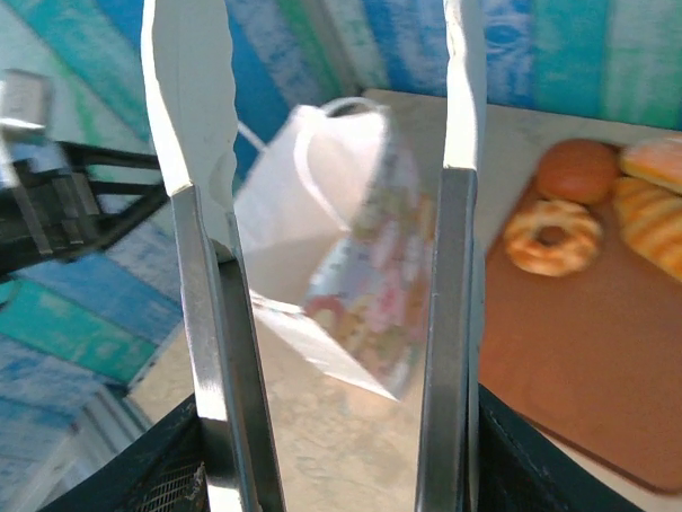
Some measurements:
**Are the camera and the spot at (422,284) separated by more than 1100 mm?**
No.

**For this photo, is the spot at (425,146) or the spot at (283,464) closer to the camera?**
spot at (283,464)

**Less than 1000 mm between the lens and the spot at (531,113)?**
Yes.

